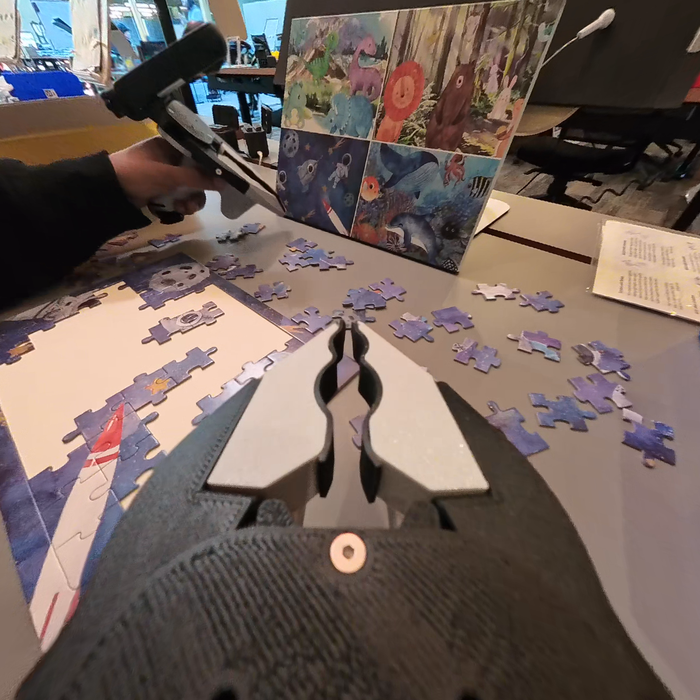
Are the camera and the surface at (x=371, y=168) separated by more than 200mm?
Yes
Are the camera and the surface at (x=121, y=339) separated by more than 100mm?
Yes
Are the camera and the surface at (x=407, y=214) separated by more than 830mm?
No
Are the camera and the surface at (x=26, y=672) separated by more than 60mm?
Yes
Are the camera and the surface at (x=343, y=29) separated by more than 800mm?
No
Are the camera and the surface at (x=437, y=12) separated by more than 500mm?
No
